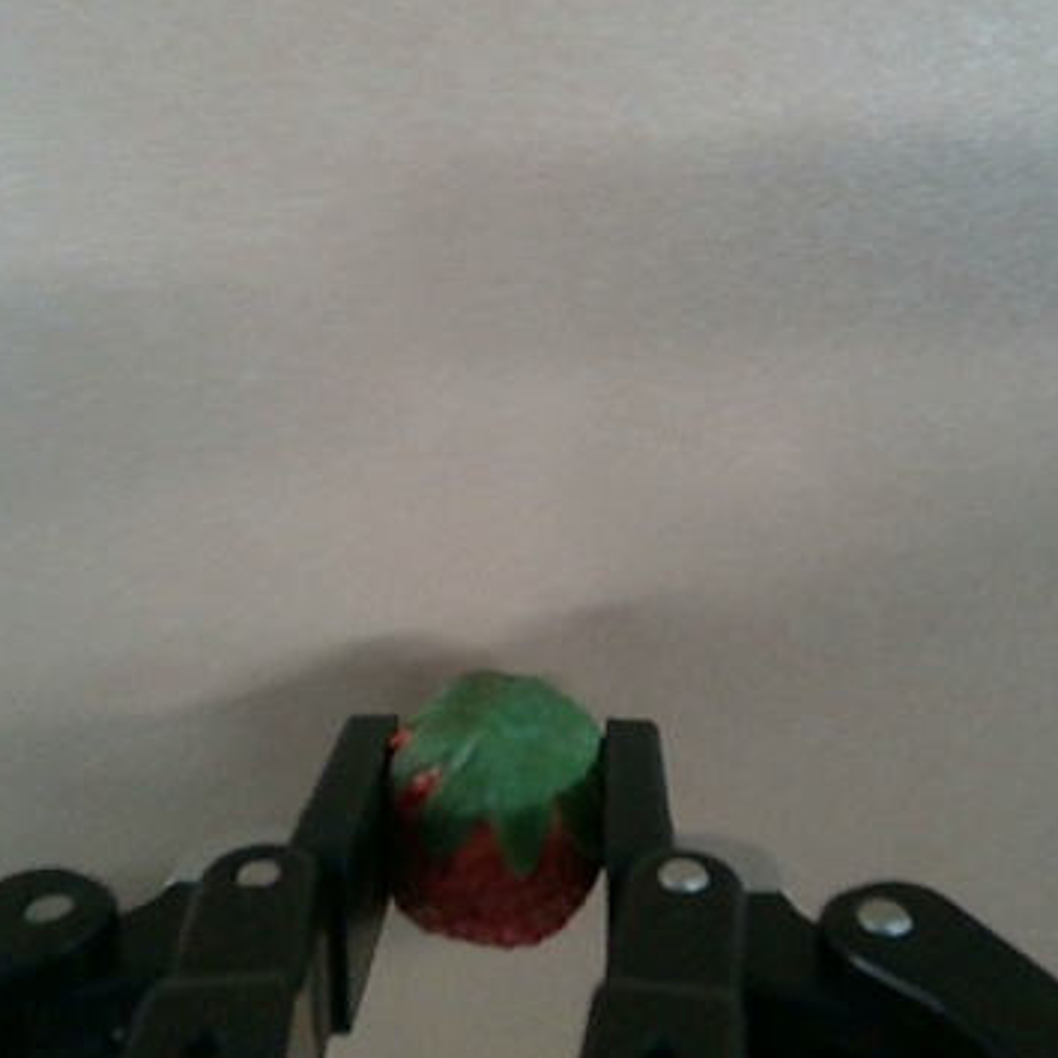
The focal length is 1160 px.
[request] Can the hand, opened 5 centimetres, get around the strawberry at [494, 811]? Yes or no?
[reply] yes
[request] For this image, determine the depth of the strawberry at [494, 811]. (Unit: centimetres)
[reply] 13.7 centimetres
